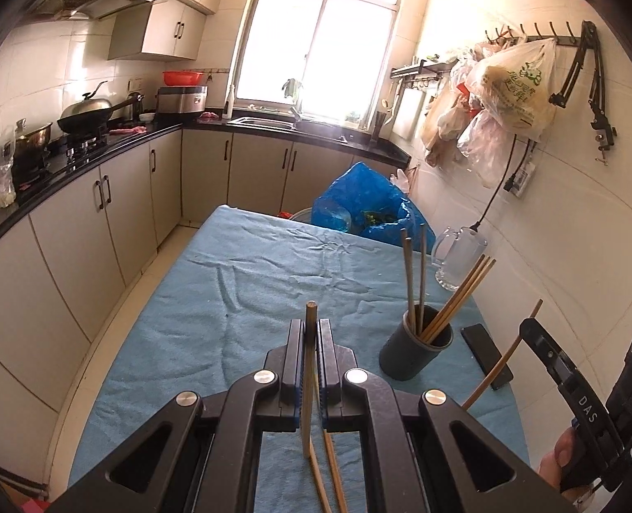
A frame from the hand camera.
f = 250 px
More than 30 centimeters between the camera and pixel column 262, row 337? Yes
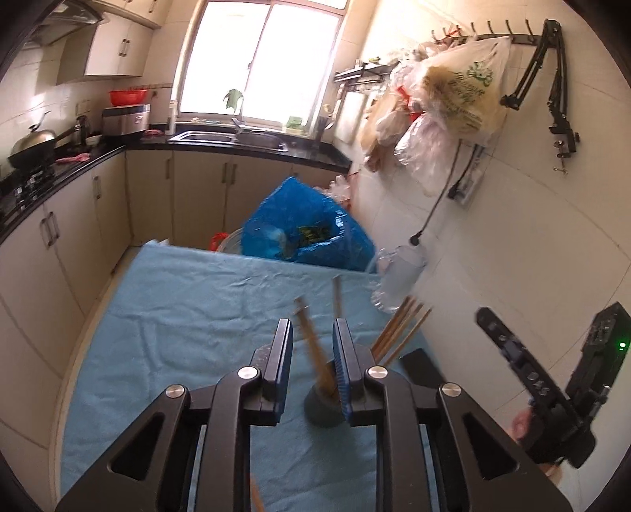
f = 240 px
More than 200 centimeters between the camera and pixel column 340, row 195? No
